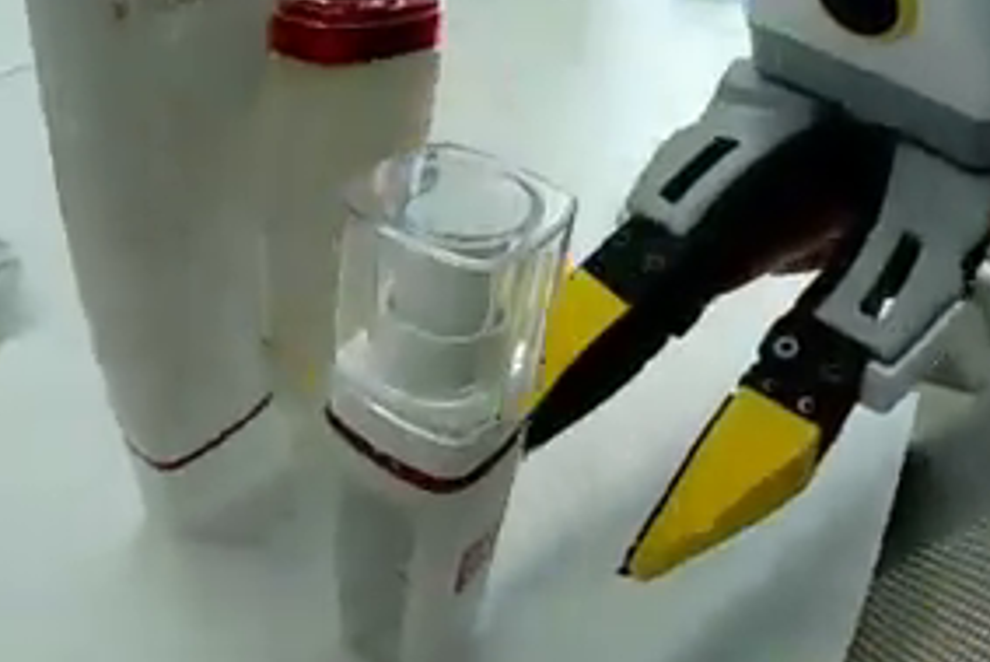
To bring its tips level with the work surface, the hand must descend 5.2 centimeters.
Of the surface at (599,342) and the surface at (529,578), the surface at (529,578) is lower.
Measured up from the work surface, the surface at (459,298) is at 10.9 centimeters.
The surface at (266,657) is 0.0 centimeters above the work surface.
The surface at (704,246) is 8.3 centimeters above the work surface.
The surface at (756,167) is 10.2 centimeters above the work surface.
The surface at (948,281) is 10.6 centimeters above the work surface.
